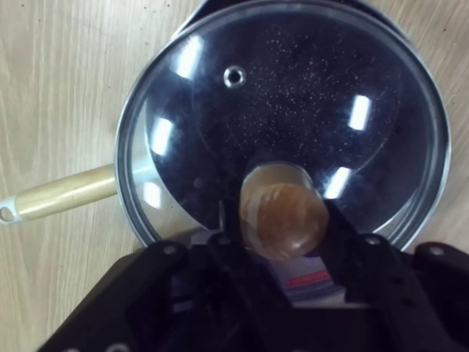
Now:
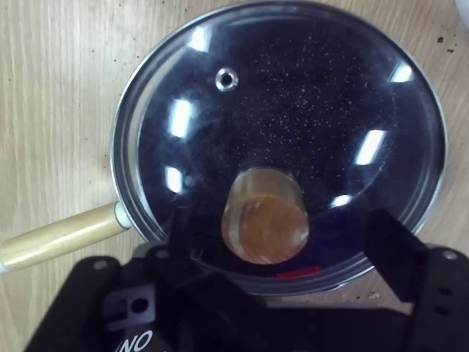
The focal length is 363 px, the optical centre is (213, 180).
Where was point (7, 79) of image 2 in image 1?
[37, 20]
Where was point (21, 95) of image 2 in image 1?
[49, 37]
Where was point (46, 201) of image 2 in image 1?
[65, 147]
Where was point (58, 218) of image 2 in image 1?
[75, 165]
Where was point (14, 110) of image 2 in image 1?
[41, 52]
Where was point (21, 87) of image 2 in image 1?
[50, 28]
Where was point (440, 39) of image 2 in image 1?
out of view
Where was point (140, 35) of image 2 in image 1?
out of view
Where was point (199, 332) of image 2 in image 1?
on the gripper
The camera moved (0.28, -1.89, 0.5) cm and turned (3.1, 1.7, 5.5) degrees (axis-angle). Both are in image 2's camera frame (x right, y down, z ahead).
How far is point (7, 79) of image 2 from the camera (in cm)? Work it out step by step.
Match in image 1: (37, 20)
Lens distortion: small
Corrected for the turn = (37, 20) rotated by (-3.1, -1.7, -5.5) degrees = (14, 58)
Shift in y = 58 - 79 = -21 px
Pixels from centre = 58 - 180 = -122 px
Depth = (focal length · move down - pixels from centre · move ahead) / shift = (363 · (-1.89) - (-122) · 0.5) / (-21) = (-686.07 - (-61)) / (-21) = -625.07 / (-21) = 29.8 cm
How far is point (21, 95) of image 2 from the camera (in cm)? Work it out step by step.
Match in image 1: (49, 37)
Lens distortion: small
Corrected for the turn = (49, 37) rotated by (-3.1, -1.7, -5.5) degrees = (27, 74)
Shift in y = 74 - 95 = -21 px
Pixels from centre = 74 - 180 = -106 px
Depth = (focal length · move down - pixels from centre · move ahead) / shift = (363 · (-1.89) - (-106) · 0.5) / (-21) = (-686.07 - (-53)) / (-21) = -633.07 / (-21) = 30.1 cm
